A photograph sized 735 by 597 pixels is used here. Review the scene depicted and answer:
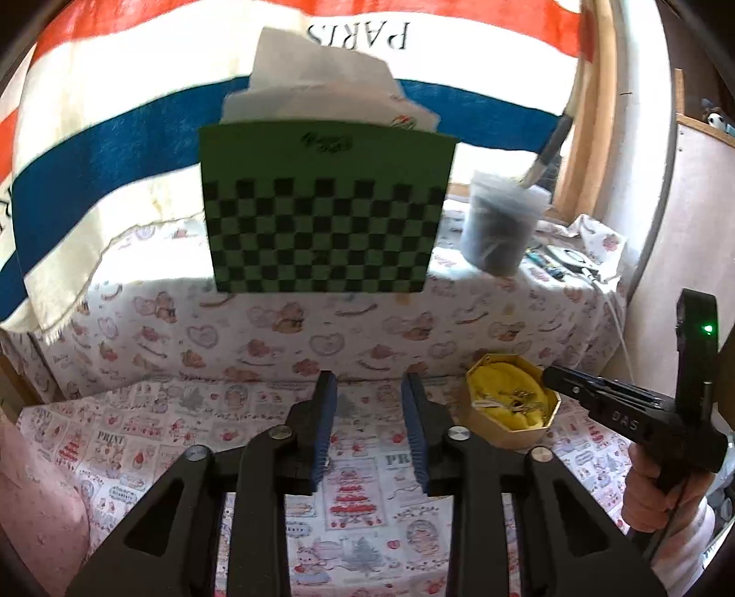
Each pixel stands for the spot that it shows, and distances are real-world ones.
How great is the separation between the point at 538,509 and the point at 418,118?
0.217 m

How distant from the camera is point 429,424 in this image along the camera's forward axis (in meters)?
0.084

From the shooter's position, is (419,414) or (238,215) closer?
(419,414)

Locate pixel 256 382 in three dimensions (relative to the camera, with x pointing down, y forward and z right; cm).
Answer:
(8.9, 30.7, -12.9)

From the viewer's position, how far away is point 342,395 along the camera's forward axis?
1.021 ft

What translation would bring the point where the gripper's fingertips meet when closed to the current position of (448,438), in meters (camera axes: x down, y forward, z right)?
(0.004, -0.056, 0.025)

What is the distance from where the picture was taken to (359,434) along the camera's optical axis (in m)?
0.273

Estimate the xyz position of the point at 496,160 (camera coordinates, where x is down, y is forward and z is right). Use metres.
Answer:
(-0.162, 0.259, 0.145)

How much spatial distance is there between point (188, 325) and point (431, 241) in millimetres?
245

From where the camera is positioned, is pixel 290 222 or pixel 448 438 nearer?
pixel 448 438

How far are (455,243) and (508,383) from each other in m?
0.194

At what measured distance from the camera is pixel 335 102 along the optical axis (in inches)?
5.97

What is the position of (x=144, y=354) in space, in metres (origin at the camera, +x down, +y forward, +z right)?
(0.057, 0.258, -0.266)

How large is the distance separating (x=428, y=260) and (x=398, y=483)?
207 mm

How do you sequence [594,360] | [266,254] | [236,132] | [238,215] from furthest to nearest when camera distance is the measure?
[594,360]
[266,254]
[238,215]
[236,132]

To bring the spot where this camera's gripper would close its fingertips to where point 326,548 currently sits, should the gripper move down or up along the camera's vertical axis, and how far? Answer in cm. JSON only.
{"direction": "down", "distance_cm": 16.5}

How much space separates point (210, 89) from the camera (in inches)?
5.28

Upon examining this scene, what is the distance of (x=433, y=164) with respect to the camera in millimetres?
172

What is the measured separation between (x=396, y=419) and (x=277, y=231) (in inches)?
8.97

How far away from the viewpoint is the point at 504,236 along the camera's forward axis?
267mm

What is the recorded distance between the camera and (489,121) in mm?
223

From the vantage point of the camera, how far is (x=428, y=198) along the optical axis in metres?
0.188

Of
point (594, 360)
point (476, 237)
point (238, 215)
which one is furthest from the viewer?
point (594, 360)

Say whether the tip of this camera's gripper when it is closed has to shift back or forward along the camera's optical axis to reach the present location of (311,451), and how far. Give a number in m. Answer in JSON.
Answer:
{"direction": "back", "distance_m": 0.056}

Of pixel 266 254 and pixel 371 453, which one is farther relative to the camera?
pixel 371 453

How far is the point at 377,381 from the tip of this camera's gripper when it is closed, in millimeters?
210

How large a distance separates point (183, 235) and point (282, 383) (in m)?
0.221
